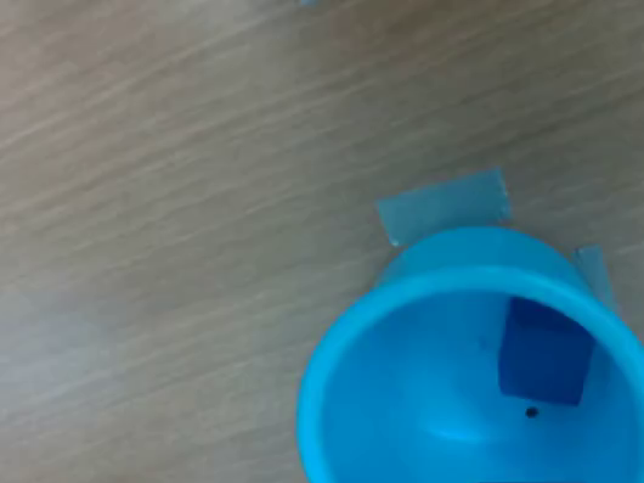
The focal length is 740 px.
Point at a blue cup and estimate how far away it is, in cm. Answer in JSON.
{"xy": [408, 420], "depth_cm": 27.5}
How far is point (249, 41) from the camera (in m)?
0.24
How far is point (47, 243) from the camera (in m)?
0.28
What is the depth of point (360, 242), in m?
0.26
